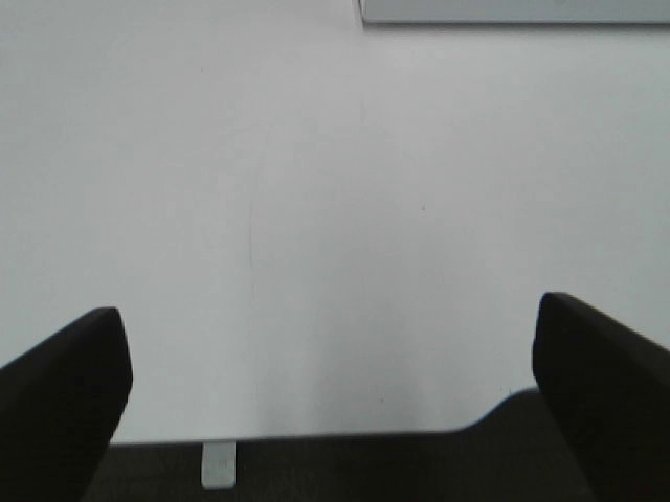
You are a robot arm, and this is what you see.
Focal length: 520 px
Estimate how far from the lens the spot at <610, 235> is. Round it.
0.39 meters
Depth reading at the spot at <188, 355>? Round it.
0.35 meters
Is distance camera to the spot at <141, 394> smaller than 0.7 meters? (Y/N)
Y
How far back from the lens is the spot at <641, 126>? Round it.
0.44 meters
If I'm looking through this camera, how far away is the spot at <637, 213>? Round it.
0.40 meters
How far off is the spot at <239, 112> from the spot at <641, 126>? Round it.
0.34 meters
What's the straight distance from the spot at <141, 394> over to the spot at <322, 219>? Round it.
0.17 meters
How far is the spot at <322, 219> from where the picture was taken? Round it.
0.40 meters
